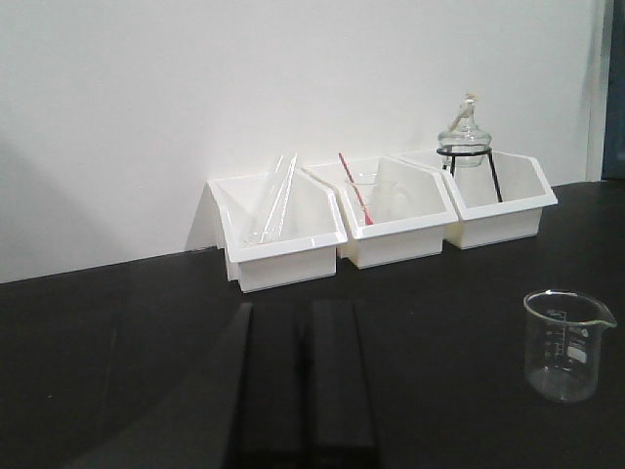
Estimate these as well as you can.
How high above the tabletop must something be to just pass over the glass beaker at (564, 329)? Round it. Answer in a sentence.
Measured up from the tabletop, the highest point of the glass beaker at (564, 329) is at 3 inches.
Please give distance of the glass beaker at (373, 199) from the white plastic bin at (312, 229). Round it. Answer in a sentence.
The 3D distance between the glass beaker at (373, 199) and the white plastic bin at (312, 229) comes to 7 inches.
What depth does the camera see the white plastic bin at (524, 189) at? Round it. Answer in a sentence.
From where the picture was taken, the white plastic bin at (524, 189) is about 29 inches away.
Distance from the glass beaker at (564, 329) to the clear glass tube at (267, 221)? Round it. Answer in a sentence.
The actual distance between the clear glass tube at (267, 221) and the glass beaker at (564, 329) is close to 19 inches.
